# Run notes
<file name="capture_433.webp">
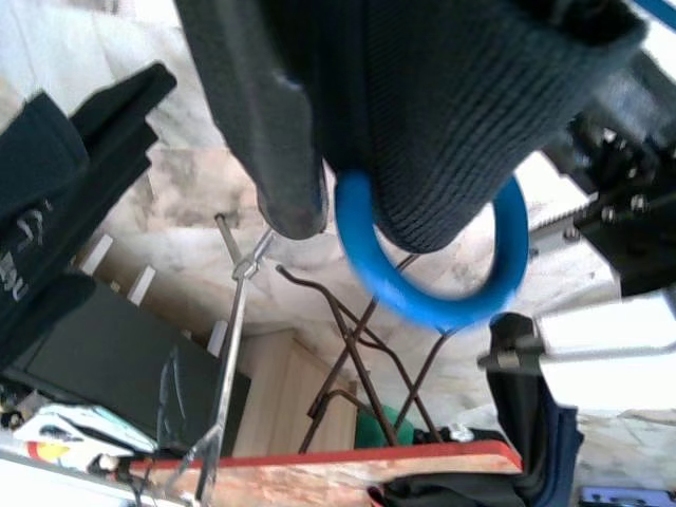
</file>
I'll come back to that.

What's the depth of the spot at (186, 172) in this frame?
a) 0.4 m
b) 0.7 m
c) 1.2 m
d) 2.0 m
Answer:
c
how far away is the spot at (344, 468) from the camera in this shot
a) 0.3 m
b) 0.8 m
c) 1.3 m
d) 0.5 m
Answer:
b
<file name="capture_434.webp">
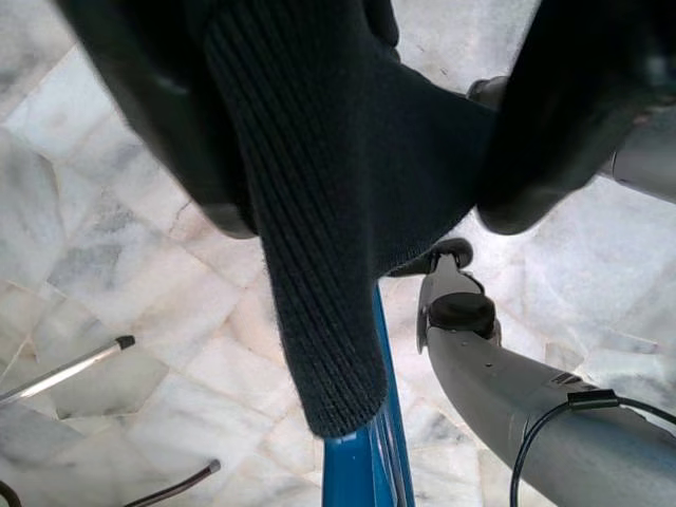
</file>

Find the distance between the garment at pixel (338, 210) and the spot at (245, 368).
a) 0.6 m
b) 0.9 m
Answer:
b
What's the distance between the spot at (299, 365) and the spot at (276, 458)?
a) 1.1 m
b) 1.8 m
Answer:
a
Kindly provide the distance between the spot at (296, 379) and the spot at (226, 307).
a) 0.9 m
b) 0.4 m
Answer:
a
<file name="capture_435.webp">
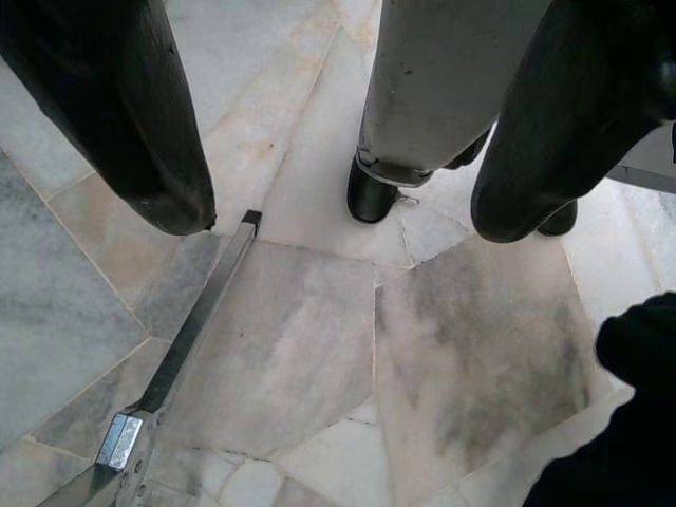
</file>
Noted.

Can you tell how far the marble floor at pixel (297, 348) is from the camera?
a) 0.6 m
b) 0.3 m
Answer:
a
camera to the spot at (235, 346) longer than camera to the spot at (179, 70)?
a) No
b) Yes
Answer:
b
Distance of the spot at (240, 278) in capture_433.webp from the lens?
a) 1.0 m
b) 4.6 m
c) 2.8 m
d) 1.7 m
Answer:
a
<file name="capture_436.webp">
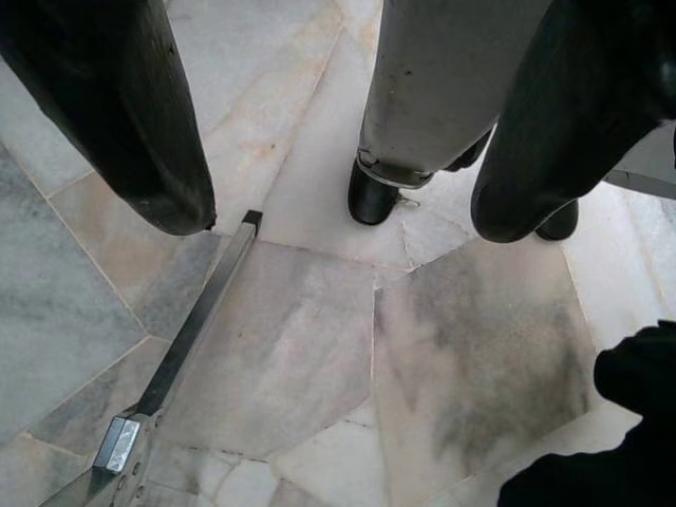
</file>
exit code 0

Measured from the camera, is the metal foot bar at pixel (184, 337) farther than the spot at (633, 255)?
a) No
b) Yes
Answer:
a
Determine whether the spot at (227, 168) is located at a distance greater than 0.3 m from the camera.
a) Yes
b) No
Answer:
a
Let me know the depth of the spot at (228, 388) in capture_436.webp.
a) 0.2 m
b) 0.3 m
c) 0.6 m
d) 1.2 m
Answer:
c
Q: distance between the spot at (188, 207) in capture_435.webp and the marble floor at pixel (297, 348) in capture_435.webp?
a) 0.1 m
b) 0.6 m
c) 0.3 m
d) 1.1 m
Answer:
b
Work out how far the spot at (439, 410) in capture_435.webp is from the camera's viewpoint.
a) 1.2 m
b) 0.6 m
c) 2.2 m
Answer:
b
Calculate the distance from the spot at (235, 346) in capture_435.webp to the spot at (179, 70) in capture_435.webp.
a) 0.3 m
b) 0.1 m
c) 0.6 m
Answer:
c
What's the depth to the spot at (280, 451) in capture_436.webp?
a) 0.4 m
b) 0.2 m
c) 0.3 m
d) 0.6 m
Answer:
d
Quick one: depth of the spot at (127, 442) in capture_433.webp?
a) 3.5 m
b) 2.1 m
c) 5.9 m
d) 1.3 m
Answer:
d
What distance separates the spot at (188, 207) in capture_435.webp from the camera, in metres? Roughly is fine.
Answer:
0.1 m
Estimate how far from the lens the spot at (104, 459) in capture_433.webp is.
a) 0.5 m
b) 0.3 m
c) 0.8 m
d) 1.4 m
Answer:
d
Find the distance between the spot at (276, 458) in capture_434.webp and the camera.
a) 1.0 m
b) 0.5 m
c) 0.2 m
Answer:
a
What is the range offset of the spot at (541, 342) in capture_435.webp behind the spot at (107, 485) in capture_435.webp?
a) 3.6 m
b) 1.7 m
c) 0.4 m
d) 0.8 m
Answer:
c
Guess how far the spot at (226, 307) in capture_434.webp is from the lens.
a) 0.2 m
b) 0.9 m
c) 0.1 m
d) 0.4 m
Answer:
b
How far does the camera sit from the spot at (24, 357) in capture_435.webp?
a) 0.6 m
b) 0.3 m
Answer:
a
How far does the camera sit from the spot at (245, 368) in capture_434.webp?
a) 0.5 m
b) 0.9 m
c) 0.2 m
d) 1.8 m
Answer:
b
